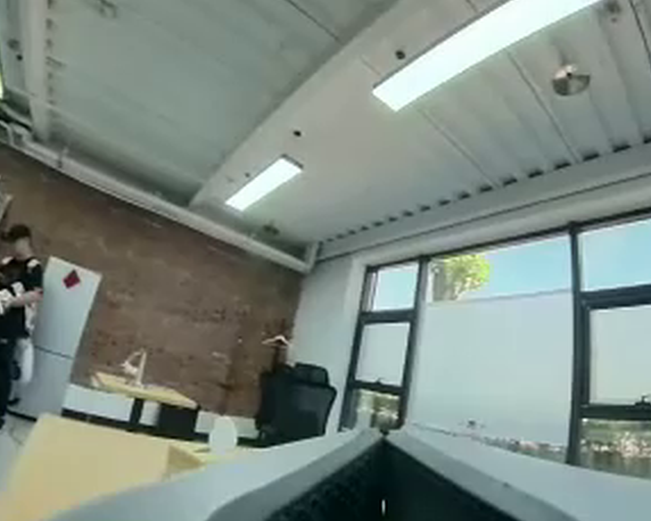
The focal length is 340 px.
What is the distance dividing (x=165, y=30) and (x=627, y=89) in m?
2.97

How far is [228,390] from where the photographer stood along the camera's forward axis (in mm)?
4207

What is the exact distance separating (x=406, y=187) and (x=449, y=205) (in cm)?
47.2

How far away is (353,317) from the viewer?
4206 millimetres

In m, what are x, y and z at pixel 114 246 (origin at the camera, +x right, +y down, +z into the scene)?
(-2.421, -0.154, 3.731)

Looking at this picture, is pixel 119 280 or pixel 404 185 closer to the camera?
pixel 404 185

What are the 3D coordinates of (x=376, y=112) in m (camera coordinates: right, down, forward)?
(0.350, -1.068, 2.340)

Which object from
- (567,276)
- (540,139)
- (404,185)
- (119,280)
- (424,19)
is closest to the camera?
(424,19)

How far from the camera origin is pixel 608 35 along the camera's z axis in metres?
1.26

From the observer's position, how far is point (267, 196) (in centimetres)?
388.2

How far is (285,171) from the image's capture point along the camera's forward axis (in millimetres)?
2657

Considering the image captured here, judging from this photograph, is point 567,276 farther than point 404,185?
No

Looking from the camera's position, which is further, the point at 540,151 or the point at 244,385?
the point at 244,385

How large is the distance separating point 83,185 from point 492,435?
15.935 feet

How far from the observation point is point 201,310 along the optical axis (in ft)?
13.79

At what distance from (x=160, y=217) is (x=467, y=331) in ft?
12.12

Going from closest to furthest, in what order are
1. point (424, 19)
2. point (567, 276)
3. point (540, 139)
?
point (424, 19) < point (540, 139) < point (567, 276)

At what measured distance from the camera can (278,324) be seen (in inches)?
186.71

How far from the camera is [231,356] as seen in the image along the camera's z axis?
14.121 feet

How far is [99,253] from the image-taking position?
11.894ft

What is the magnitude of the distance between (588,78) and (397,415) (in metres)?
3.21

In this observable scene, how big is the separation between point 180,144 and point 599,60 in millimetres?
3449

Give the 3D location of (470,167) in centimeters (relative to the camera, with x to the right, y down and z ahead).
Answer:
(119.0, -78.8, 264.6)
